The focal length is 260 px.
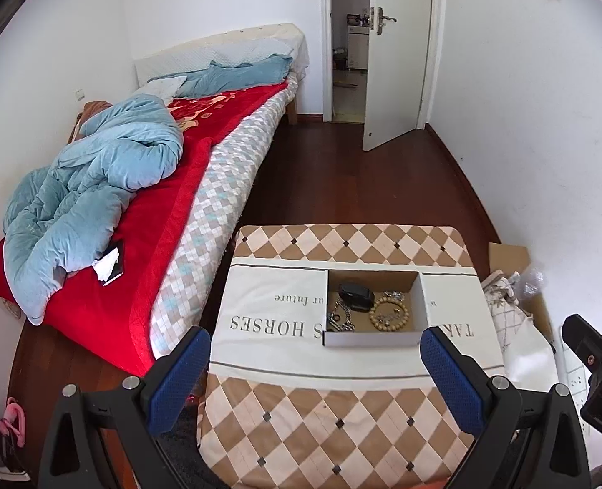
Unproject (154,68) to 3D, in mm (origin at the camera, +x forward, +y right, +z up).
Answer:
(1647, -1360, 1616)

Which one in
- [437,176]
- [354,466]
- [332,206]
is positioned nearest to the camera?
[354,466]

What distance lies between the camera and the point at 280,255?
57.4 centimetres

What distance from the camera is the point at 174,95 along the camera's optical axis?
5.214 ft

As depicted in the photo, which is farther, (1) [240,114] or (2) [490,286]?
(1) [240,114]

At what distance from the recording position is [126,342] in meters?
0.432

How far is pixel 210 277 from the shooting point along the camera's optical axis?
589mm

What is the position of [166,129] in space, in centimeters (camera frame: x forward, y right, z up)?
(70.1, -44.6, 38.0)

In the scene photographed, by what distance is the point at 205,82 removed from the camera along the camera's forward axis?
154.9 centimetres

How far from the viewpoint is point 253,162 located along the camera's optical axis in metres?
0.905

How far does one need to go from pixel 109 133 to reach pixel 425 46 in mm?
2173

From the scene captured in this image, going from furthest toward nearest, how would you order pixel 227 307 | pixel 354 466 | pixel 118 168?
pixel 118 168, pixel 227 307, pixel 354 466

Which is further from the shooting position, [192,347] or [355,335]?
[355,335]

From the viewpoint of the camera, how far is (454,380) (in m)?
0.070

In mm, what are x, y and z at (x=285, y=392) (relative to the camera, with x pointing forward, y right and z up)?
(378, -29, -247)

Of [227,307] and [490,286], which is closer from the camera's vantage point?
[227,307]

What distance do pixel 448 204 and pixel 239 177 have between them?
1199 millimetres

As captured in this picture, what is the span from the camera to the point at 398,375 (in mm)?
380

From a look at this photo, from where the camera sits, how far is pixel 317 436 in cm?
32.4

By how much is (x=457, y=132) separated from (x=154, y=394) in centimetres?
198.8

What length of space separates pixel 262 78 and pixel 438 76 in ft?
4.676

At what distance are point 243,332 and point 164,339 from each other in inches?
6.77

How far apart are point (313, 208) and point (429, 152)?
116.3 cm
